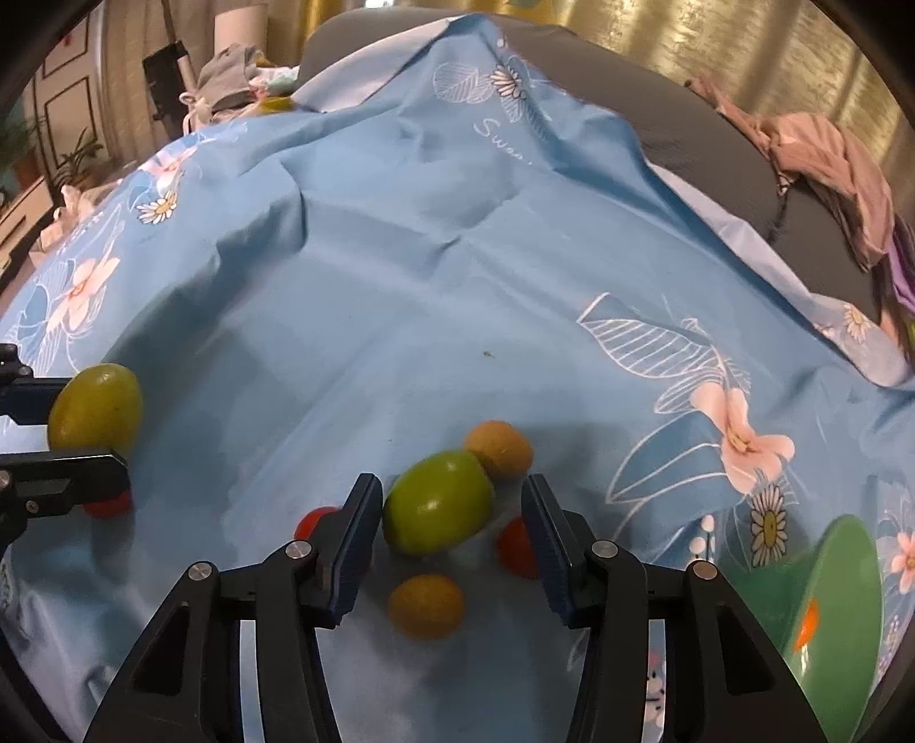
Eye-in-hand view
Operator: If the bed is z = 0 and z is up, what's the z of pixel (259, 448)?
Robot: ~0.0 centimeters.
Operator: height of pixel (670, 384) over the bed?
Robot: ~1.5 centimeters.
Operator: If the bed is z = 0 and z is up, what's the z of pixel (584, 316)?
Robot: ~2.0 centimeters.
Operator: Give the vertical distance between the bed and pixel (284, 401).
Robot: ~0.0 centimeters.
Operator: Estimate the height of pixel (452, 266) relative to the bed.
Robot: ~1.8 centimeters.
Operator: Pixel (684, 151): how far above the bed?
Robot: ~9.2 centimeters.
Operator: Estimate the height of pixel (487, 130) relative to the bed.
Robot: ~1.9 centimeters.
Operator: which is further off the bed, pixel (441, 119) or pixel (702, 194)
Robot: Pixel (702, 194).
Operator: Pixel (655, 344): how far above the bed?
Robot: ~2.3 centimeters.
